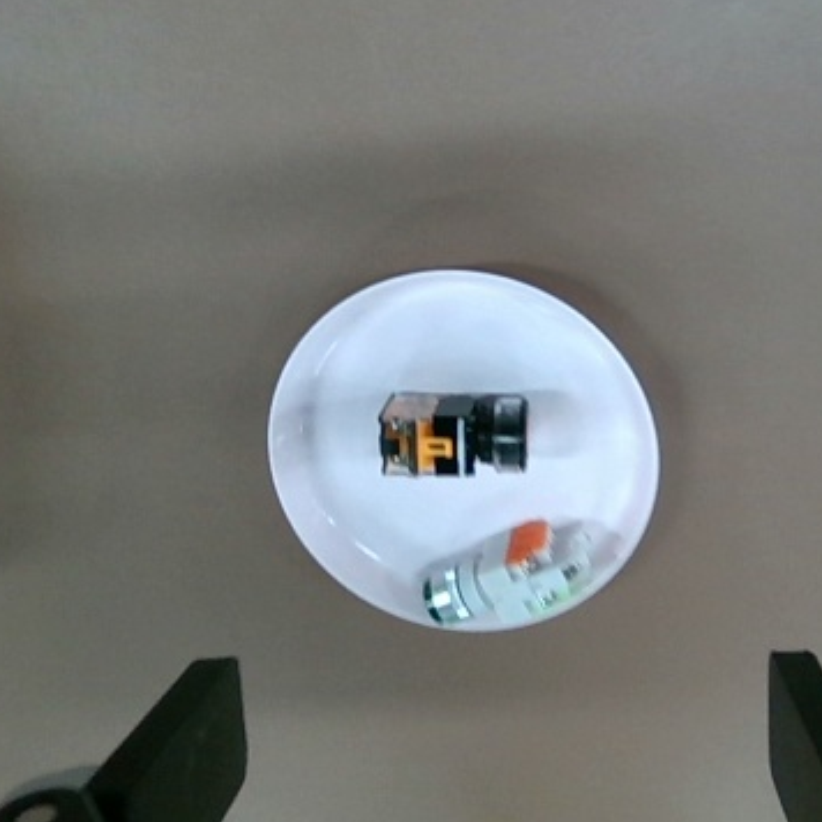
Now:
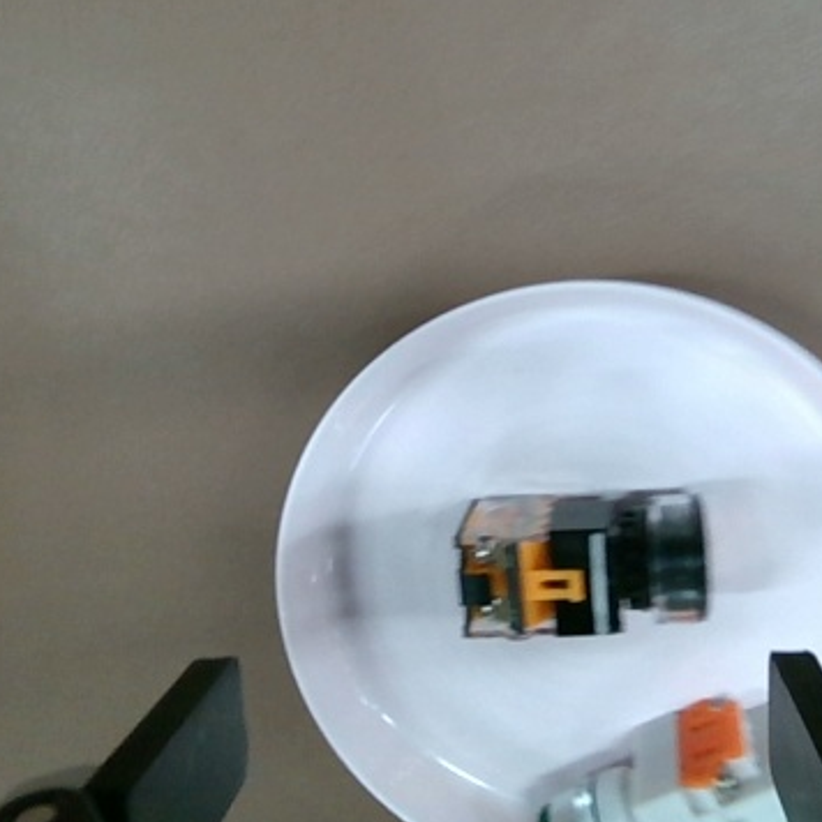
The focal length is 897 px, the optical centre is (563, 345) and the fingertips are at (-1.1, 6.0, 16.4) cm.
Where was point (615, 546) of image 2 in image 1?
[472, 426]
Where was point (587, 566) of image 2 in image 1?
[455, 437]
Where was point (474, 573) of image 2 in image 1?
[389, 438]
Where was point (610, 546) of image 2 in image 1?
[469, 426]
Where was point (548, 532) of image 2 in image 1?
[433, 416]
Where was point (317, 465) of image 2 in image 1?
[294, 371]
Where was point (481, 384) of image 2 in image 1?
[398, 324]
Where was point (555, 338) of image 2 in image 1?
[446, 299]
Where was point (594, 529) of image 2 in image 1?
[460, 416]
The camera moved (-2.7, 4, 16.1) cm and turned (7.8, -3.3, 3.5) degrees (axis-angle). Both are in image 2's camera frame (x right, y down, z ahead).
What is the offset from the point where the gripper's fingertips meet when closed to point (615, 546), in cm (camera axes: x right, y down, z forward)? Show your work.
Match in image 1: (472, 426)
Lens distortion: small
With the camera's turn undone = (472, 426) rotated by (-7.8, 3.3, -3.5) degrees = (532, 555)
Parallax in x = 532 - 615 = -83 px
Pixels from centre = 532 - 563 = -31 px
Depth = (focal length * move right - pixels from centre * move ahead) / parallax = (897 * (-2.7) - (-31) * 16.1) / (-83) = (-2421.9 - (-499.1)) / (-83) = -1922.8 / (-83) = 23.2 cm
Right of the camera = (x - centre x) * depth / focal length = (615 - 563) * 23.2 / 897 = 1.3 cm
Down from the camera = (y - centre y) * depth / focal length = (546 - 345) * 23.2 / 897 = 5.2 cm
Offset = (right, down, depth) - fingertips = (1.3, 5.2, 23.2) - (-1.1, 6.0, 16.4) = (2.4, -0.8, 6.8) cm
Between the fingers? no
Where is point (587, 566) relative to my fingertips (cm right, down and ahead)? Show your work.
Match in image 1: (455, 437)
Lens distortion: small
With the camera's turn undone = (455, 437) rotated by (-7.8, 3.3, -3.5) degrees = (515, 567)
Parallax in x = 515 - 587 = -72 px
Pixels from centre = 515 - 563 = -48 px
Depth = (focal length * move right - pixels from centre * move ahead) / parallax = (897 * (-2.7) - (-48) * 16.1) / (-72) = (-2421.9 - (-772.8)) / (-72) = -1649.1 / (-72) = 22.9 cm
Right of the camera = (x - centre x) * depth / focal length = (587 - 563) * 22.9 / 897 = 0.6 cm
Down from the camera = (y - centre y) * depth / focal length = (566 - 345) * 22.9 / 897 = 5.6 cm
Offset = (right, down, depth) - fingertips = (0.6, 5.6, 22.9) - (-1.1, 6.0, 16.4) = (1.7, -0.4, 6.5) cm
Between the fingers? no
